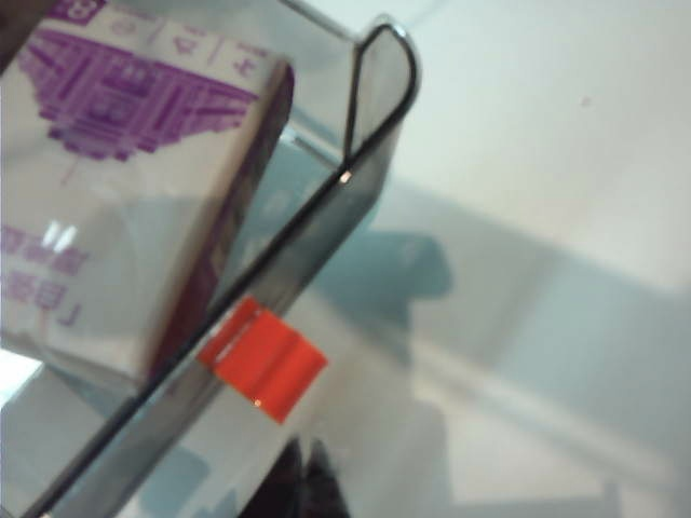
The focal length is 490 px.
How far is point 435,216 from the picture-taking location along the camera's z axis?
192mm

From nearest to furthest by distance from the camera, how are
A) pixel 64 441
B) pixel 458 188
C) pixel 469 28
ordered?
pixel 64 441 → pixel 458 188 → pixel 469 28

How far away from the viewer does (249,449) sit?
0.511 feet

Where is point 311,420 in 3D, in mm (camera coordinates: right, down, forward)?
(-14, 52, 160)

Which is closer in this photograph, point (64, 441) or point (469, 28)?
point (64, 441)

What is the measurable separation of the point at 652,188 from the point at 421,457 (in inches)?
5.73

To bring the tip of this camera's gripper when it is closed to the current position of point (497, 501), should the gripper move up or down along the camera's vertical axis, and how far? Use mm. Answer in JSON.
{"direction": "down", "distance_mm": 38}

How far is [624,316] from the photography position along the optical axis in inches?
7.17

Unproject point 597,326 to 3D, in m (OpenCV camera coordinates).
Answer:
(0.089, 0.024, 0.180)

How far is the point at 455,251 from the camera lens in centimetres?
18.7

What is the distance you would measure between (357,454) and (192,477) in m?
0.051

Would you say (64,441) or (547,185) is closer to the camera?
(64,441)

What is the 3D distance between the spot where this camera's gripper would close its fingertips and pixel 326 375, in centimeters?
7.1

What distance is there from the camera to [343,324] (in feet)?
0.568

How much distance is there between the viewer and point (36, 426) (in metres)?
0.153

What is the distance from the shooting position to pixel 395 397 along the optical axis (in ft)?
0.542

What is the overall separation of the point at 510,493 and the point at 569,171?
128 millimetres

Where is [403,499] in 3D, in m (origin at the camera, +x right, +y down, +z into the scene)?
(0.015, 0.075, 0.154)

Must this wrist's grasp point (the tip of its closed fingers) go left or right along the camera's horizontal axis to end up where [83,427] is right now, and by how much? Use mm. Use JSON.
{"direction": "left", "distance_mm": 75}

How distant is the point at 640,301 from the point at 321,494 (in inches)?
6.12

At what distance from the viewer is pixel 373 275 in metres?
0.181

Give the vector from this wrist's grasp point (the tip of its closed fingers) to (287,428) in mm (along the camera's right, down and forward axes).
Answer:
(-12, 17, 64)

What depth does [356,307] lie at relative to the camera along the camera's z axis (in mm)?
176

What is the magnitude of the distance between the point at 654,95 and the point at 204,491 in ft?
0.802

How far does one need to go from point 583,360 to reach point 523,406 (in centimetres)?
2.9

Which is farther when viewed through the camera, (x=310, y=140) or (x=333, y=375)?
(x=310, y=140)

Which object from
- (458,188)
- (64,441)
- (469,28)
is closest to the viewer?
(64,441)
